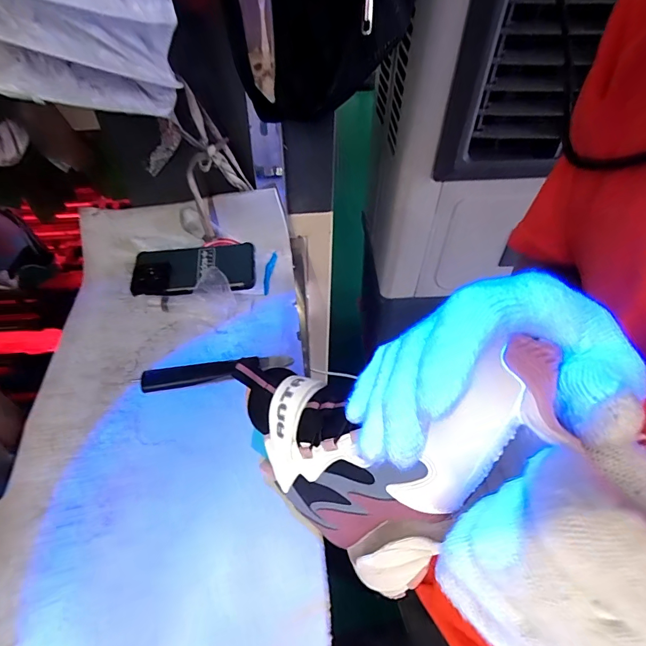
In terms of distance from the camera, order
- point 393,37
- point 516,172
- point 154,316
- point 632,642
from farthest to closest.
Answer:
point 516,172, point 393,37, point 154,316, point 632,642

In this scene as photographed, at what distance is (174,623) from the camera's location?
0.970 ft

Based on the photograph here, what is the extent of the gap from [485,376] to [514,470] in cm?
3.9

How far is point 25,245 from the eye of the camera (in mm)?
573

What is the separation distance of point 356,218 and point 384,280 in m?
0.152

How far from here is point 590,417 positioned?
0.152m

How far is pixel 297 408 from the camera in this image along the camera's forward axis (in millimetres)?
271

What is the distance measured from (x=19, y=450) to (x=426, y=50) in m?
0.751

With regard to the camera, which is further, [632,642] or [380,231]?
[380,231]

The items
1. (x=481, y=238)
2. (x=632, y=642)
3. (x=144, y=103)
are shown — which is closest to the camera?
(x=632, y=642)

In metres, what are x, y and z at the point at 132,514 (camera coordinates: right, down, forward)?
(-0.173, 0.175, 0.347)

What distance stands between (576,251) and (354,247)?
54.8cm

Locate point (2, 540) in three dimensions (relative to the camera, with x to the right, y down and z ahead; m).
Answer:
(-0.277, 0.188, 0.320)

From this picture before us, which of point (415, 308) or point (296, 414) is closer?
point (296, 414)

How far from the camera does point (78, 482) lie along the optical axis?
1.188ft

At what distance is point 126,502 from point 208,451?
8.6 cm

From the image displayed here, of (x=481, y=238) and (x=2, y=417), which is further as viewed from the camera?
(x=481, y=238)

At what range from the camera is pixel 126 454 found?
386mm

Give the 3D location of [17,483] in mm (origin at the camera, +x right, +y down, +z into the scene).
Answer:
(-291, 153, 358)

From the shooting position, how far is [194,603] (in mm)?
305

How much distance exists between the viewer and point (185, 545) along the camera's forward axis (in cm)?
33.4

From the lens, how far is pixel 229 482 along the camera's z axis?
1.222ft

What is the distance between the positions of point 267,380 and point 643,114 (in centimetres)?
26.3
